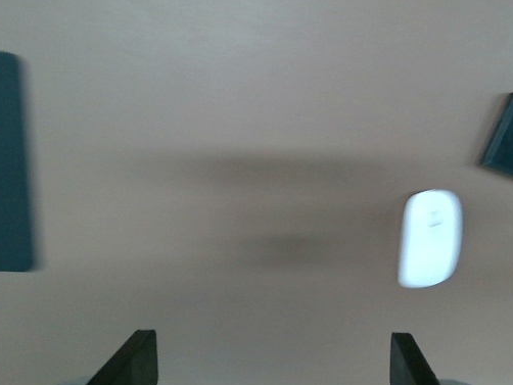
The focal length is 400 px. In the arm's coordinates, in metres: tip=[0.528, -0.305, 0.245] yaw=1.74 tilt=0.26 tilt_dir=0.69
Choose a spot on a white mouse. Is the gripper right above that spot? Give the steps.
White mouse: at (431, 235)
Spot straight below the gripper: (256, 178)
Gap right in the image ≈ 0.187 m
Gap up in the image ≈ -0.071 m
Image right, in the arm's axes = (cos(yaw), sin(yaw)) = (cos(1.74), sin(1.74)) = (-0.168, 0.986)
Image up, in the arm's axes = (-sin(yaw), cos(yaw)) = (-0.986, -0.168)
Move = gap right × image right + gap up × image up = 0.187 × (-0.168, 0.986) + (-0.071) × (-0.986, -0.168) = (0.039, 0.196) m
New position = tip + move = (0.528, -0.305) + (0.039, 0.196) = (0.567, -0.109) m
Distance to move = √(0.039² + 0.196²) = 0.200 m
Lined up (within 0.02 m)? 0.200 ≥ 0.02, so no
